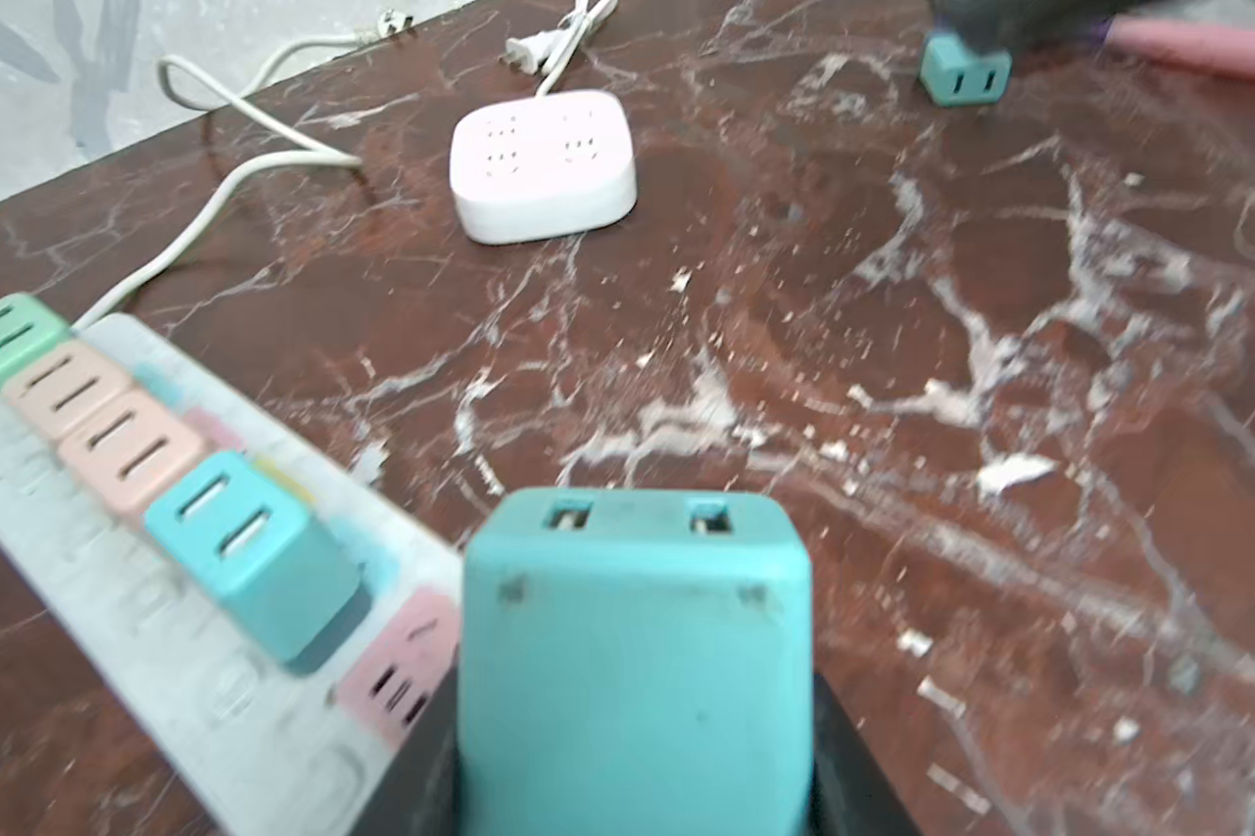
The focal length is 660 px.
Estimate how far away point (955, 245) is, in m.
0.322
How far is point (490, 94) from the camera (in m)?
0.475
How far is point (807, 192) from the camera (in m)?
0.361
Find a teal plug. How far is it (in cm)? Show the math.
Location: (961, 76)
Edges: (922, 59), (1004, 89)
Span in pixels = sqrt((1004 - 922)^2 + (89 - 59)^2) = 87 px
Physical span ≈ 5.1 cm
Depth = focal length * physical span / span in pixels = 660 * 5.1 / 87 = 38.7 cm
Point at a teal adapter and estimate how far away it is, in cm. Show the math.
Location: (635, 713)
Edges: (458, 706), (811, 706)
Span in pixels = 811 - 458 = 353 px
Physical span ≈ 3.8 cm
Depth = focal length * physical span / span in pixels = 660 * 3.8 / 353 = 7.1 cm
